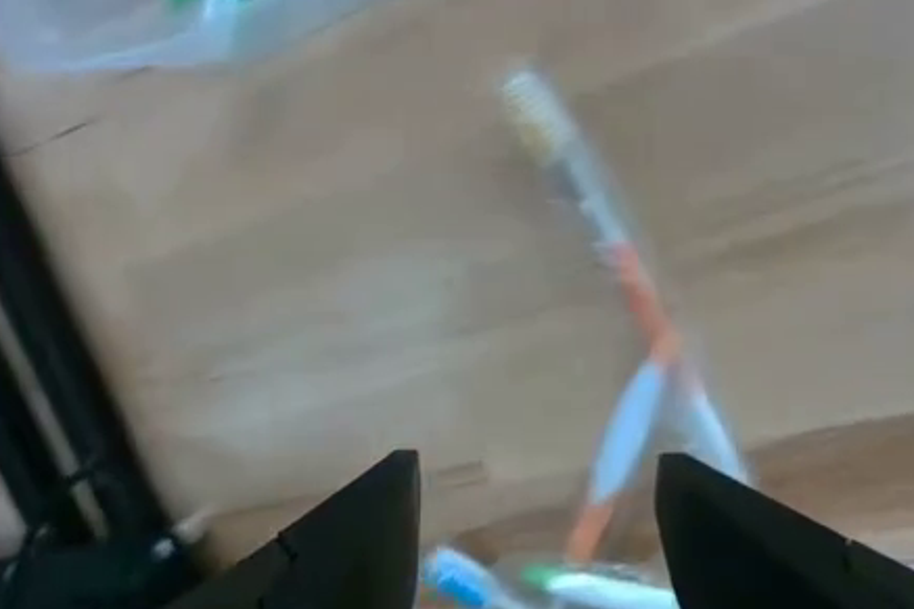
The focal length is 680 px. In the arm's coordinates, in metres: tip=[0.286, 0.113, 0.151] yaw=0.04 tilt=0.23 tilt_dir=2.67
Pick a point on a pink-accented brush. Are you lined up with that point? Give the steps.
Pink-accented brush: at (645, 308)
Going straight down, the gripper lands at: (585, 331)
Offset right in the picture ≈ 0.020 m
Offset up in the picture ≈ 0.009 m
Picture right, in the arm's axes = (cos(yaw), sin(yaw)) = (cos(0.04), sin(0.04)) = (0.999, 0.040)
Picture up, in the arm's axes = (-sin(yaw), cos(yaw)) = (-0.040, 0.999)
Move = offset right * picture right + offset up * picture up = 0.020 * (0.999, 0.040) + 0.009 * (-0.040, 0.999) = (0.020, 0.010) m
Goal = tip + move = (0.286, 0.113) + (0.020, 0.010) = (0.306, 0.123) m
Length of the move = sqrt(0.020^2 + 0.010^2) = 0.022 m
Lined up (within 0.02 m)? 0.022 >= 0.02, so no
